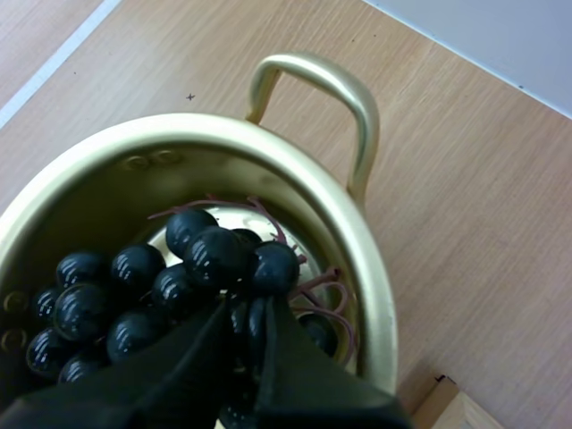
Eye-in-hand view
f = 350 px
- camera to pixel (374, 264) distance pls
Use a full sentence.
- Looking through the camera, pixel (374, 264) is about 11.2 centimeters away.
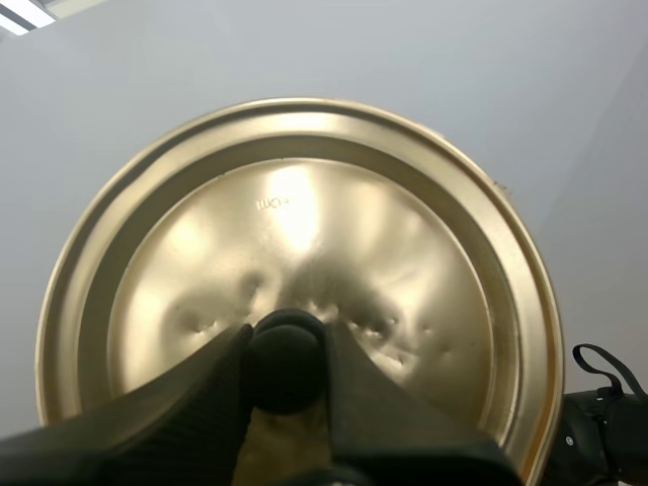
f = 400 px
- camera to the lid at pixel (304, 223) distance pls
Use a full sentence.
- Looking through the camera, the lid at pixel (304, 223) is about 14.4 centimeters away.
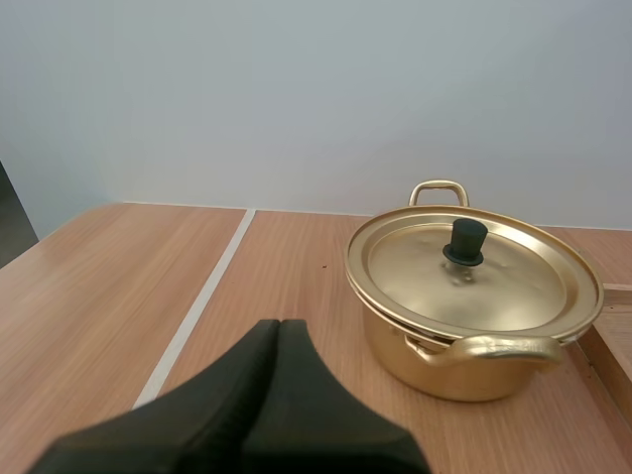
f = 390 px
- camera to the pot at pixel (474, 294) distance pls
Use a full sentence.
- Looking through the camera, the pot at pixel (474, 294) is about 24.2 centimeters away.
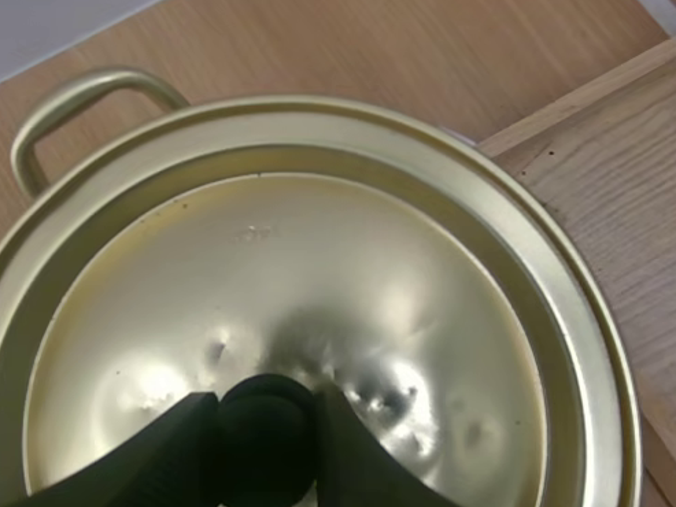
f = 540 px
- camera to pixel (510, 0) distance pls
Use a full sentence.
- Looking through the camera, pixel (510, 0) is about 25.7 centimeters away.
